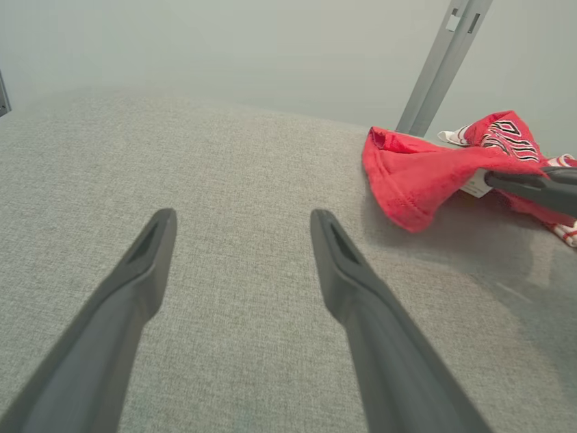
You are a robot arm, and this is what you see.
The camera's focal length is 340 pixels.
Along the optical axis, what's the offset from pixel <204, 235> to pixel <389, 85>?
A) 10.9 centimetres
B) 5.1 centimetres
C) 49.6 centimetres
D) 23.3 centimetres
Answer: C)
For this image, is the camera closer to pixel <95, 3> or not, when compared with pixel <350, 120>?
A) No
B) Yes
Answer: B)
Which has the larger distance to the camera, pixel <400, 44> or pixel <206, 343>?
A) pixel <400, 44>
B) pixel <206, 343>
Answer: A)
